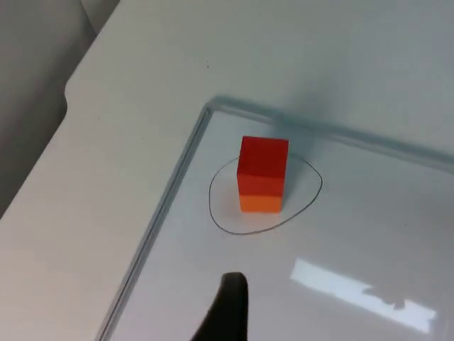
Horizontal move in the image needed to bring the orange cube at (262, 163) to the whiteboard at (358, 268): right.
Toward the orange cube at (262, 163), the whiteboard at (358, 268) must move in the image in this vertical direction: up.
